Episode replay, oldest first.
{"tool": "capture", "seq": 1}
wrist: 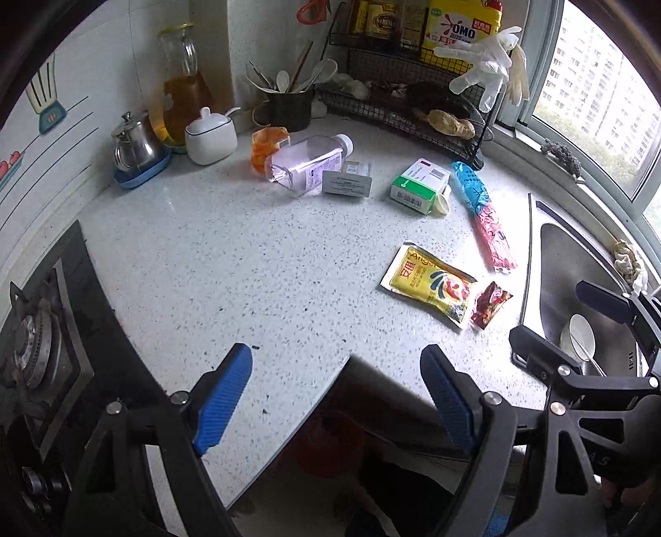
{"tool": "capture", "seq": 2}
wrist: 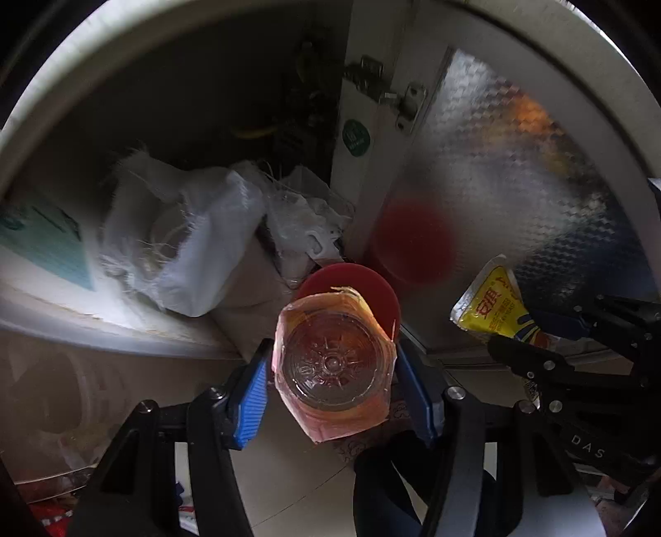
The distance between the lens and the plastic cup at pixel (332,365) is 92 millimeters.
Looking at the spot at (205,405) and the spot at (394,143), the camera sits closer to the spot at (205,405).
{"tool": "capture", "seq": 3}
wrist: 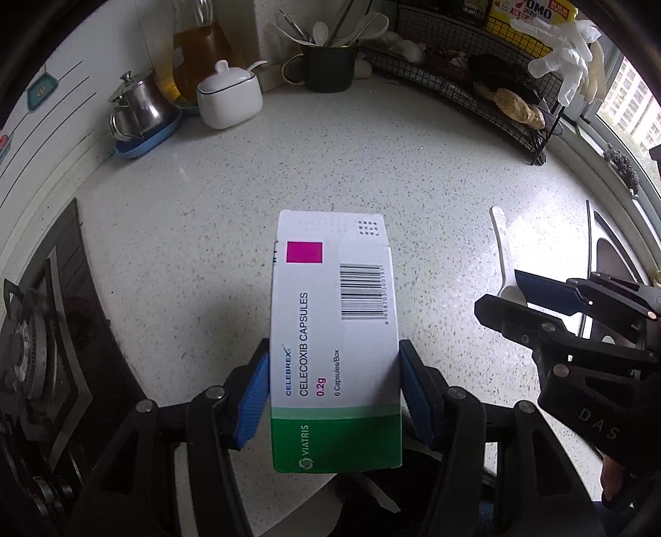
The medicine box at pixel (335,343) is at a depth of 101 millimeters.
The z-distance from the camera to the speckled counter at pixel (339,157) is 264 millimeters.
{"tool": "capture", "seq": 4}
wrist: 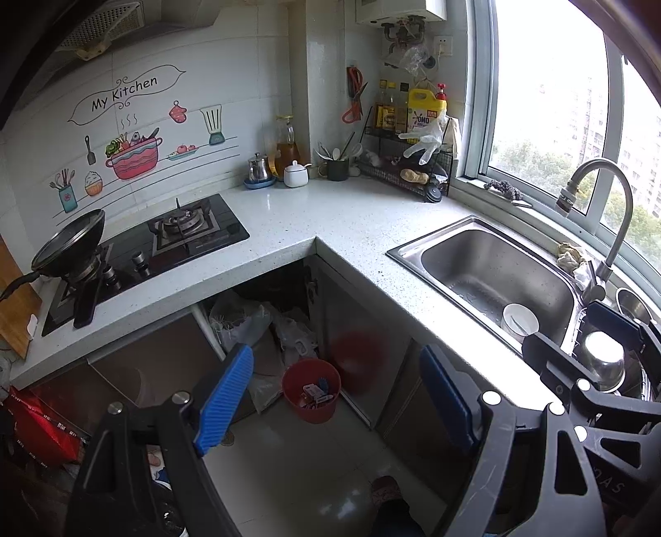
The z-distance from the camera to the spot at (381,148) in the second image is 274 millimeters.
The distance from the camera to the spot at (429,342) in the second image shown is 615 millimeters.
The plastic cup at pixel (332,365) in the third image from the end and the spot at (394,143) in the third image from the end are 255 millimeters apart.
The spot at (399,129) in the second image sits 231 millimeters from the camera.
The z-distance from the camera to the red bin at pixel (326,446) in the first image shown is 757 millimeters.
